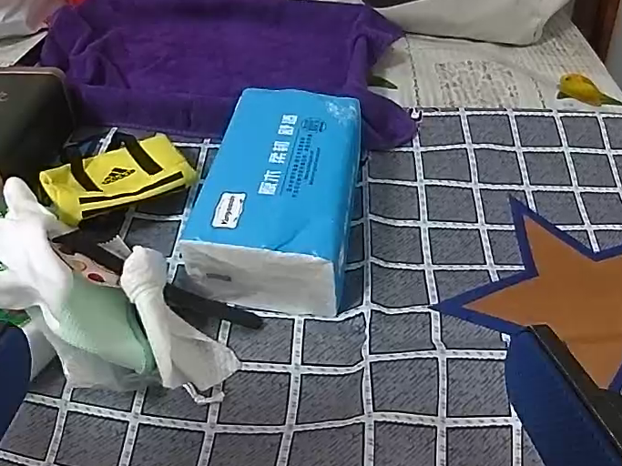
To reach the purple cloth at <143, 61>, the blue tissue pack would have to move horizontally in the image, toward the left.
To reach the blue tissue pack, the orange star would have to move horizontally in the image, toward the left.
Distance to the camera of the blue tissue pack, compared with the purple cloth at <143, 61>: closer.
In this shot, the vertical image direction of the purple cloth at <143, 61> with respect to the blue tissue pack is up.
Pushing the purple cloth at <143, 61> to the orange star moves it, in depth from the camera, closer
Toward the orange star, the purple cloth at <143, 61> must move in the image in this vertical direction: down.
